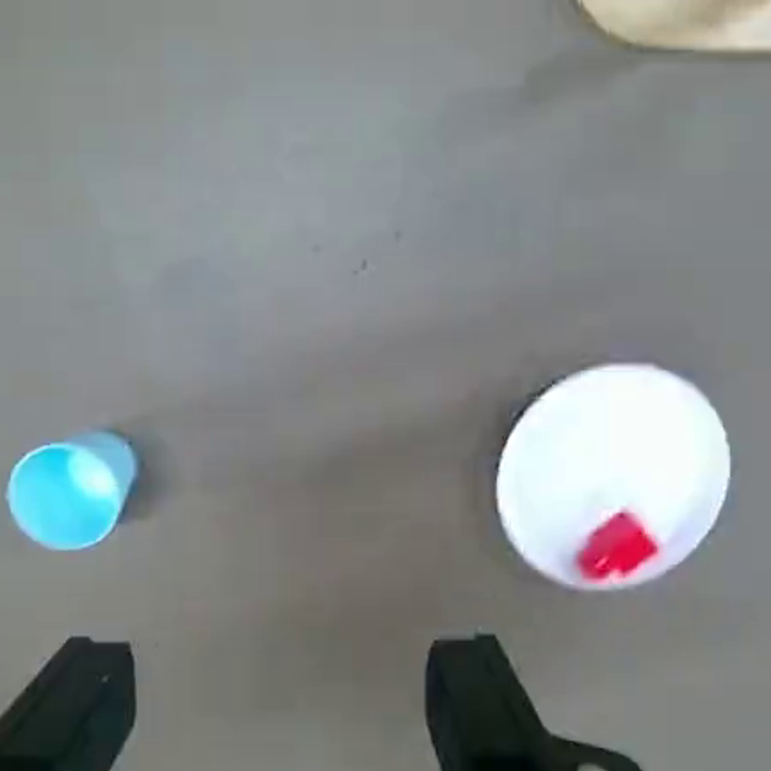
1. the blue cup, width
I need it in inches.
3.5
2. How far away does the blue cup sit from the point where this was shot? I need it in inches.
20.5
